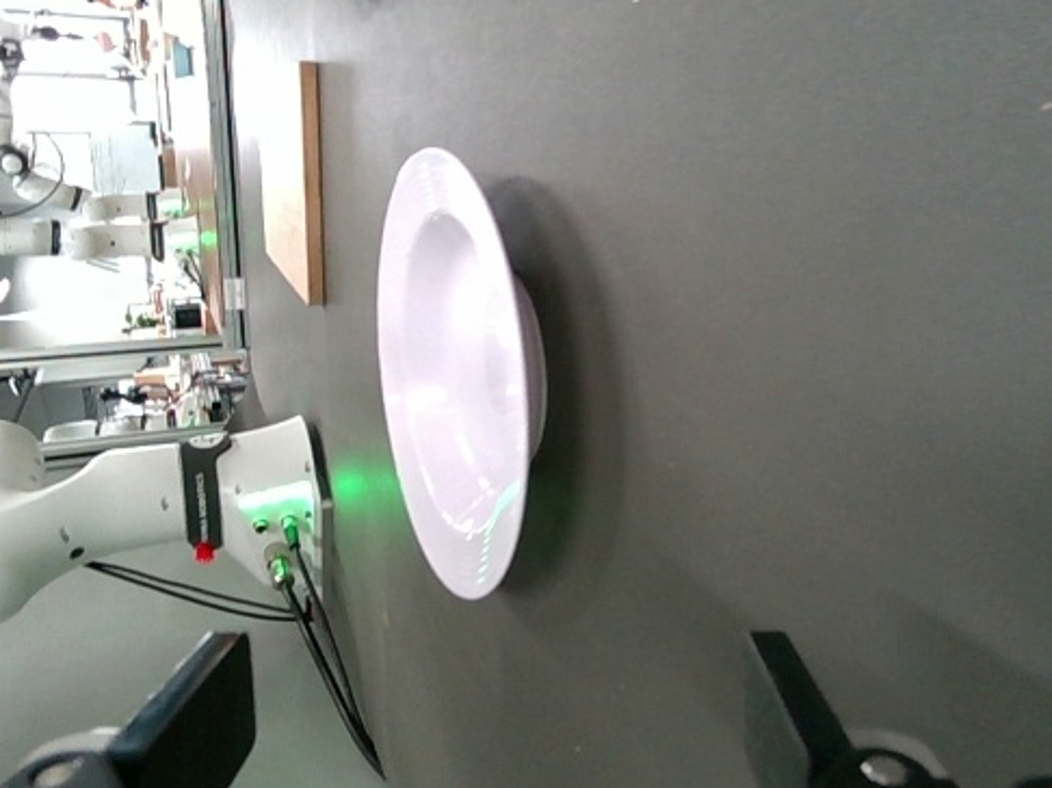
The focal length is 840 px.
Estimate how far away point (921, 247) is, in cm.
18.9
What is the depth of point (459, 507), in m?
0.440
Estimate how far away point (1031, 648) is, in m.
0.172
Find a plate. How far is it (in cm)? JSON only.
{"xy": [455, 317], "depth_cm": 45.4}
